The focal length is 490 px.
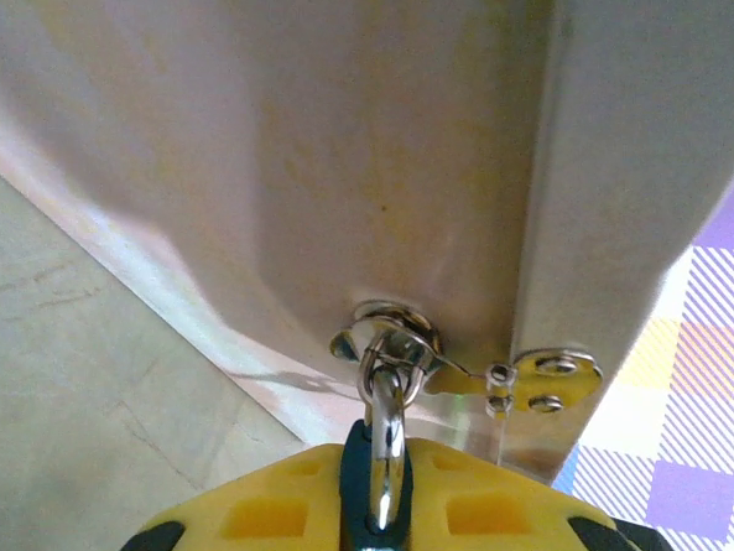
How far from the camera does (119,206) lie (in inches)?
2.74

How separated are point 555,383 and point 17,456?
8.3 cm

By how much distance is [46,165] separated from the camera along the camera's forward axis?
0.215 feet

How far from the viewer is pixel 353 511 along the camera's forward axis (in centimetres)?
6.8

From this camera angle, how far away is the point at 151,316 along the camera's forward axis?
3.94 inches

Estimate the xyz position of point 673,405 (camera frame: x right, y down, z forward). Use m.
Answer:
(0.371, 0.157, 0.578)

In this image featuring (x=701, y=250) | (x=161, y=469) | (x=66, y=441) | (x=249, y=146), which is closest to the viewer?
(x=249, y=146)

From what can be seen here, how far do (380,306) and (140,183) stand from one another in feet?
0.122

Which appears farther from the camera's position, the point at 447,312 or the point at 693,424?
the point at 693,424

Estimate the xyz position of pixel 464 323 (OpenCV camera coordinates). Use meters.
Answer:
(0.014, 0.007, 0.069)

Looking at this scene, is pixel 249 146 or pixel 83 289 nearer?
pixel 249 146

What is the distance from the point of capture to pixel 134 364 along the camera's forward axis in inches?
3.79

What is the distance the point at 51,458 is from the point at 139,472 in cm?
2.3

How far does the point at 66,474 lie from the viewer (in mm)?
84

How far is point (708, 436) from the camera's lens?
56.9 cm

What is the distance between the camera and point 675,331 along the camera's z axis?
1.869ft

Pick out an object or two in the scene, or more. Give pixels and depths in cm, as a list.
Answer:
- blue padlock [384,461]: 6.7 cm
- metal hasp [400,344]: 7.1 cm

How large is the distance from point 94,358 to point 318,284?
0.152 ft
